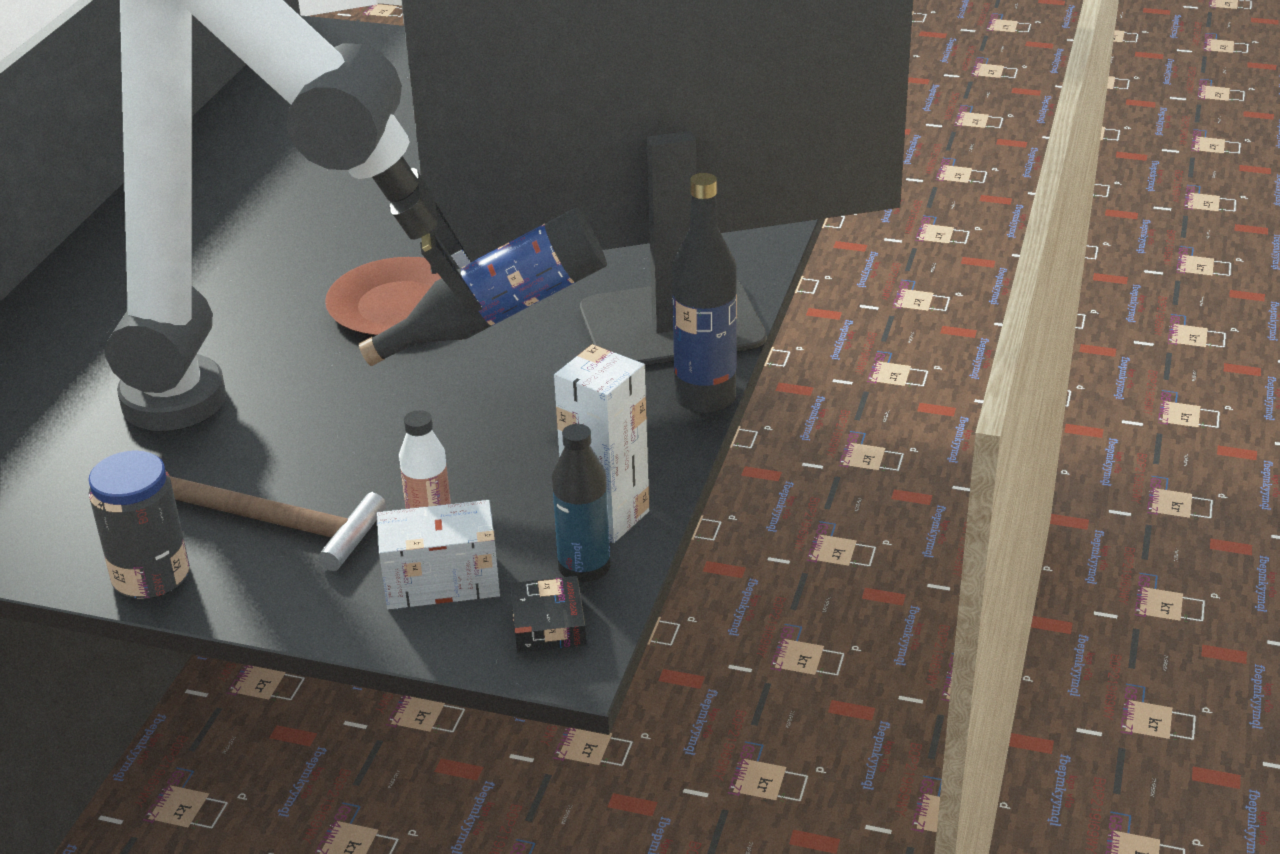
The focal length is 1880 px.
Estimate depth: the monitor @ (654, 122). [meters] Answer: 2.27
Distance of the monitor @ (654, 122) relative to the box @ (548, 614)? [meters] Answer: 0.65
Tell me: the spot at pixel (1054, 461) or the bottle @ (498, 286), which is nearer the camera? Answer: bottle @ (498, 286)
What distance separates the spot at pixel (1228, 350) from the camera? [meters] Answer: 3.90
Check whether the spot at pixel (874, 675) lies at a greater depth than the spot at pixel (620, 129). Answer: yep
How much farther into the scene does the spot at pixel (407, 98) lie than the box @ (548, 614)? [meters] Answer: 1.04
